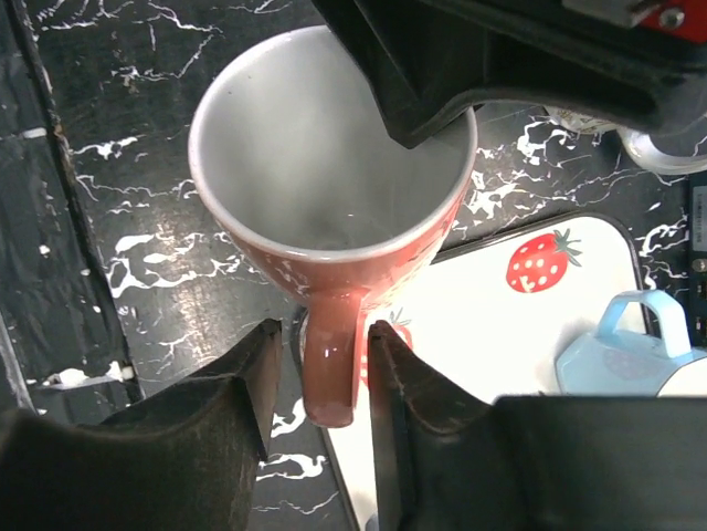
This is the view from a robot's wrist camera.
**Estimate, in the real 3D scene, the distance from the point at <111, 87> to the point at <214, 479>. Round it.**
0.32 metres.

**What is the depth value of the point at <214, 479>? Round it.**
0.07 metres.

**Between the point at <257, 281> and the point at <232, 382>, which is at greater depth?**
The point at <257, 281>.

**Which sits further from the lens, the point at <74, 436> or the point at <111, 87>?**
The point at <111, 87>.

**In terms of distance to the camera, which is greater: the point at <534, 412> or the point at <502, 158>?**
The point at <502, 158>.

**Can you estimate how far the point at <257, 281> is from the point at <502, 158>? Round it.**
0.20 metres.

